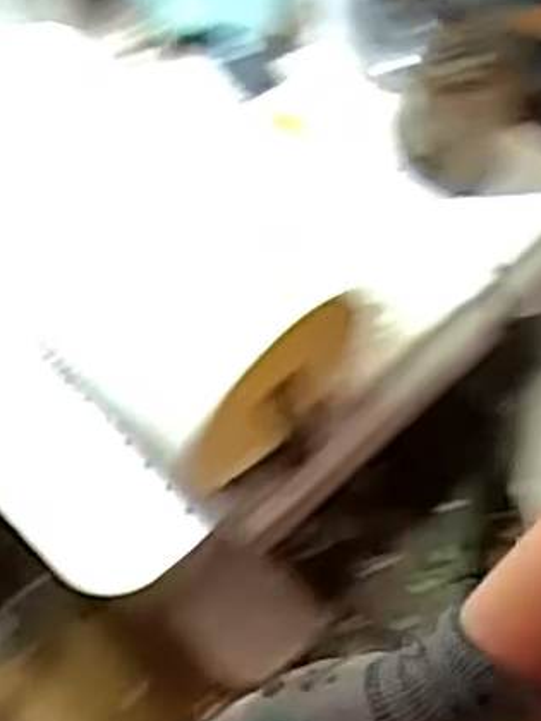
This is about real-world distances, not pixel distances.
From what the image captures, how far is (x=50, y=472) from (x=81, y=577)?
0.290 ft

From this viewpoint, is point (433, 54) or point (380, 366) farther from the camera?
point (380, 366)

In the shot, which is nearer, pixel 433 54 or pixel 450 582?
pixel 433 54

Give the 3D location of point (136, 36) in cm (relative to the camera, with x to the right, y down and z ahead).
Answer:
(-11.2, -27.5, 104.6)

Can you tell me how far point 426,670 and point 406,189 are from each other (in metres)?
0.622

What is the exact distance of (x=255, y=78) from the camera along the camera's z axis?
1.036 m

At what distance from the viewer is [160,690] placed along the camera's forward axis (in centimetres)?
156.4

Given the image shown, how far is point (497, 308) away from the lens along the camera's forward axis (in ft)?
3.208

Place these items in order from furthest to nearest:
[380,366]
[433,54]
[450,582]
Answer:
[450,582], [380,366], [433,54]

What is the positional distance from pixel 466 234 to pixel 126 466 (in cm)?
35.7

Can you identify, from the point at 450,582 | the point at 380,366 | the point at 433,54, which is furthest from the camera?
the point at 450,582

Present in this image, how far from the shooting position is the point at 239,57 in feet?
3.460

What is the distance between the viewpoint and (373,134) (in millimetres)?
1023

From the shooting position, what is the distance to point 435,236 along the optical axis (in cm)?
105.8

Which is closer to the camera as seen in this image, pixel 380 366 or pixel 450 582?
pixel 380 366

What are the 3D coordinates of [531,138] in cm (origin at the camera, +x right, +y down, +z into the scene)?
(21.6, -18.3, 98.1)

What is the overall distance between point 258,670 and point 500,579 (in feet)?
3.578

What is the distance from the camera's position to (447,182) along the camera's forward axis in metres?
1.013

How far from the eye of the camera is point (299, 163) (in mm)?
1062

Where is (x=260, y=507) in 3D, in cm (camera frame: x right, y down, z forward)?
(-0.7, 11.3, 91.6)

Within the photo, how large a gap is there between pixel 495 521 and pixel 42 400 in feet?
2.838

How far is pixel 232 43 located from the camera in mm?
1056

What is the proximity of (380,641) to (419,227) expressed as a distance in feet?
2.339
